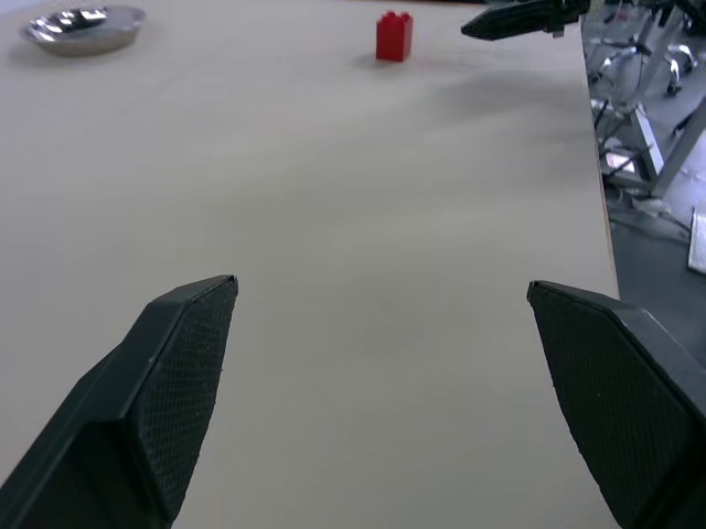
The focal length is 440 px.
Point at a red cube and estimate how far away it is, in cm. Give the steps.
Position in the image: (394, 36)
Endpoints: (377, 36), (412, 37)
Apparent span = sqrt((412 - 377)^2 + (37 - 36)^2) = 35 px
True span ≈ 4.0 cm
Distance from the camera = focal length * true span / apparent span = 440 * 4.0 / 35 = 50.3 cm
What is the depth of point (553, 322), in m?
0.090
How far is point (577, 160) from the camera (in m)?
0.325
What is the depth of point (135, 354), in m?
0.064
